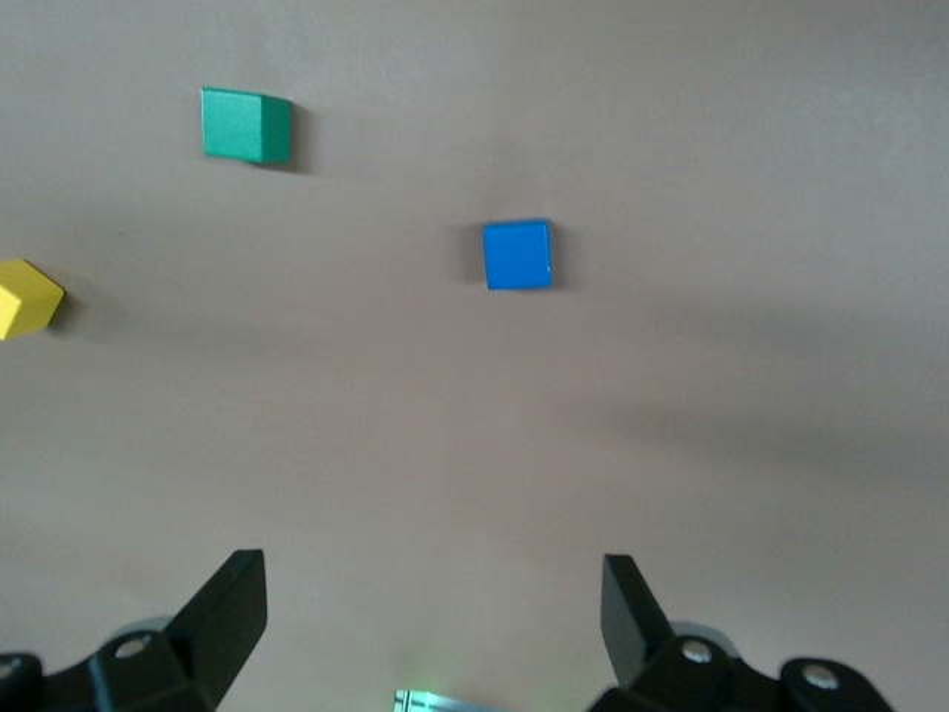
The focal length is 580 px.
the blue block at [515, 245] z-depth (centimeters) = 44.1
estimated width of the blue block at [515, 245] (centimeters) = 4.9
